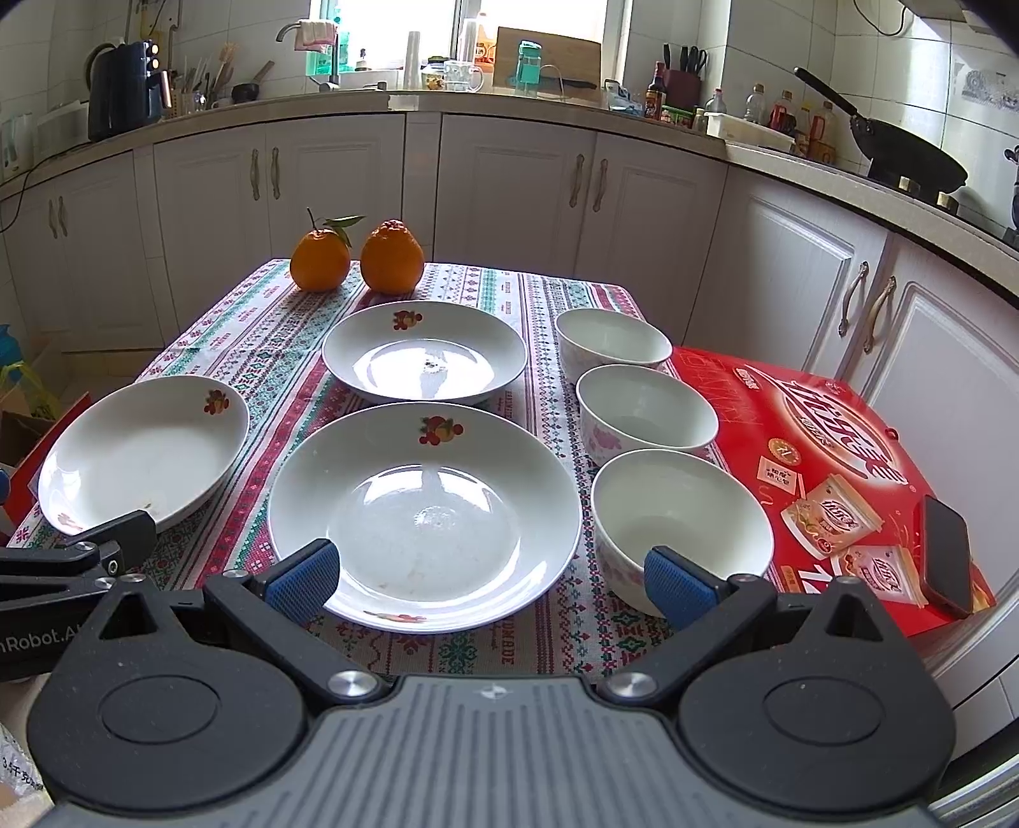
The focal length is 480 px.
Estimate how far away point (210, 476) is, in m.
0.288
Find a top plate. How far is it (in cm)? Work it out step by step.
Pixel: (415, 351)
Endpoints: (322, 349), (526, 354)
Size in the image = √((526 − 322)² + (354 − 349)²) = 204 px
True size ≈ 18.0 cm
Distance = focal length × true size / size in the image = 480 × 18.0 / 204 = 42.4 cm
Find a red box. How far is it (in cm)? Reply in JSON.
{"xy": [833, 478], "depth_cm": 38.7}
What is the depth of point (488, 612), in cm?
22.3
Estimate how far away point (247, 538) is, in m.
0.261
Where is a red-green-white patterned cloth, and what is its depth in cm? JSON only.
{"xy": [260, 340], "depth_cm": 45.1}
